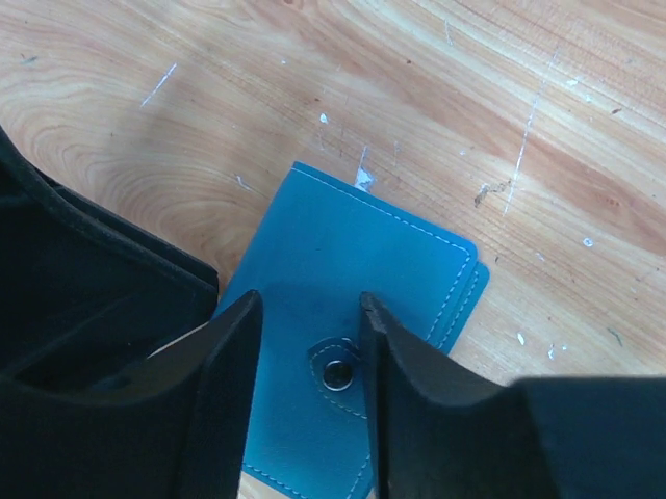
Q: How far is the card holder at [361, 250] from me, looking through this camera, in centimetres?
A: It's 15.0 centimetres away.
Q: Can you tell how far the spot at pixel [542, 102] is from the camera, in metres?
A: Roughly 0.158 metres.
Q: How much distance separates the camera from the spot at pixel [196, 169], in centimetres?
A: 17.7 centimetres, roughly.
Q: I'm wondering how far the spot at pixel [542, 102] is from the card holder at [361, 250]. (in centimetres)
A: I get 8.4 centimetres.
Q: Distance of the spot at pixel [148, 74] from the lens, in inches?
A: Roughly 7.2 inches.
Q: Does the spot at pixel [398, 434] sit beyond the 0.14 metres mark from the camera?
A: no
